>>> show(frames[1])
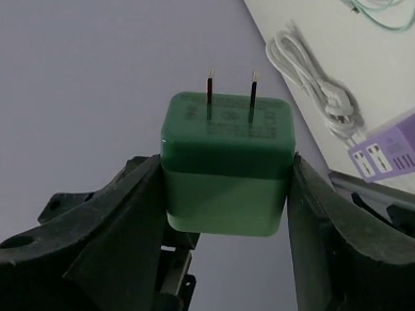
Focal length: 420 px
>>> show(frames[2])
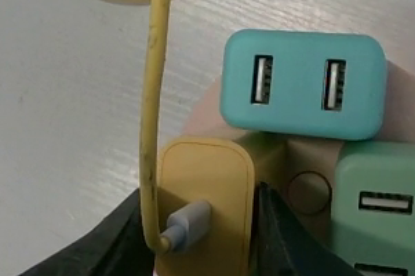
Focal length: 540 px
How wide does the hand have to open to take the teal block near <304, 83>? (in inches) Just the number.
1.0
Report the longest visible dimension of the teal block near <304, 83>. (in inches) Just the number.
1.6
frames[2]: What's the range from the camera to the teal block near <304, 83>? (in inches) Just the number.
5.2
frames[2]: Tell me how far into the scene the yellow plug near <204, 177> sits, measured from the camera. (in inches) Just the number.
5.5
